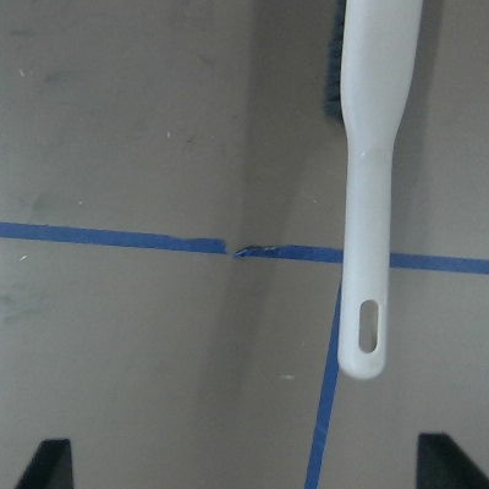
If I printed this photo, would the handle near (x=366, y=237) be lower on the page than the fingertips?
No.
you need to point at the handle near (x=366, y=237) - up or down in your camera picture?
Shift up.
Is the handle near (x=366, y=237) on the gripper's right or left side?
Confirmed: right.
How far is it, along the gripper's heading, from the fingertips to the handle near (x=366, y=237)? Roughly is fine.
Something like 15 cm.
